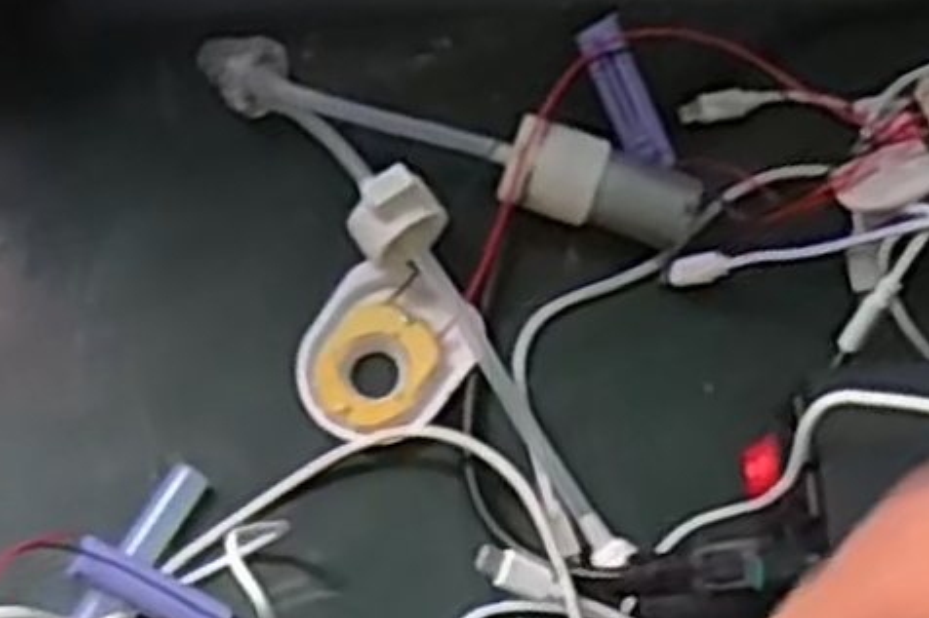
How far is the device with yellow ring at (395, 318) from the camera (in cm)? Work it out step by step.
Edge pixels: (395, 163), (395, 432)
True size ≈ 8.2 cm
Size in pixels = 432 - 163 = 269 px
Focal length ≈ 1440 px
Distance from the camera = focal length · true size / size in pixels = 1440 · 8.2 / 269 = 43.9 cm
